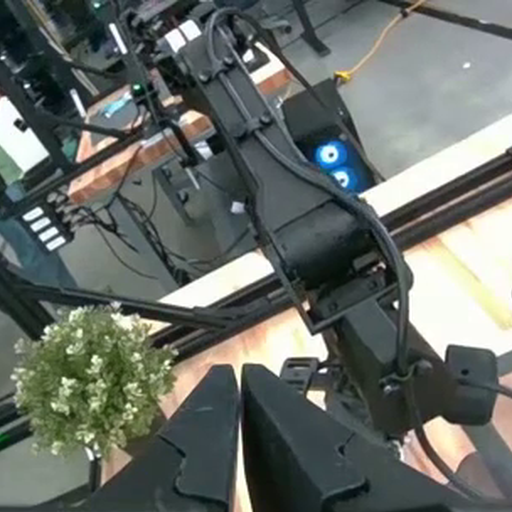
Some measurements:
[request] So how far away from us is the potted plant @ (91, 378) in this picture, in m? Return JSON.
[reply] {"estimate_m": 0.579}
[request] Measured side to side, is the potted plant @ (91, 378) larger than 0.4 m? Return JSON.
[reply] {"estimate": false}
